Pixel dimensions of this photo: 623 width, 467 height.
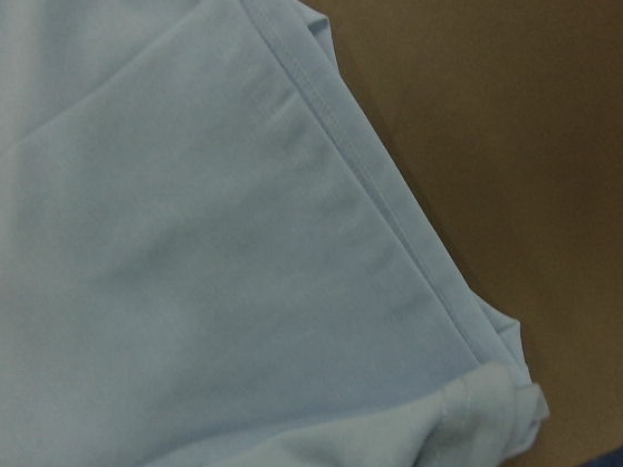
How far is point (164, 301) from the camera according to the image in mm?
252

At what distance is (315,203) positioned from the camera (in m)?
0.24

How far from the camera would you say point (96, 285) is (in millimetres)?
258

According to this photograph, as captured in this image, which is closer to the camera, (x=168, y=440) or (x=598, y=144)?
(x=598, y=144)

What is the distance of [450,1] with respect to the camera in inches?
8.98

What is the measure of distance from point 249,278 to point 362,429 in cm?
8.8

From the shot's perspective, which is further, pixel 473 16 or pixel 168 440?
pixel 168 440

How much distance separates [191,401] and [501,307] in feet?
0.49

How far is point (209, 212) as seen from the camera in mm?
246

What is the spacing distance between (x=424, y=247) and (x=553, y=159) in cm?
6.7

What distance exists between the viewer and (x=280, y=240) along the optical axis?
241mm

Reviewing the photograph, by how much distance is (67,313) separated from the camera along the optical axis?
0.857ft

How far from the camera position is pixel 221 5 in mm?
244

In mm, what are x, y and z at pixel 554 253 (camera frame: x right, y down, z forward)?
(105, 8, 221)

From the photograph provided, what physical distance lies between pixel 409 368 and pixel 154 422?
0.12 m

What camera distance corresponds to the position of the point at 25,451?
10.41 inches

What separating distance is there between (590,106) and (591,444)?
14.5 cm

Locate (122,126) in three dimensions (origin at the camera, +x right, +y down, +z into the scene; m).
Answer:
(-0.092, -0.052, 0.254)

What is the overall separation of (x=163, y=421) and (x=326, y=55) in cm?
18.9

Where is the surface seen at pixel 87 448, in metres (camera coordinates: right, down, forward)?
(-0.111, 0.106, 0.257)
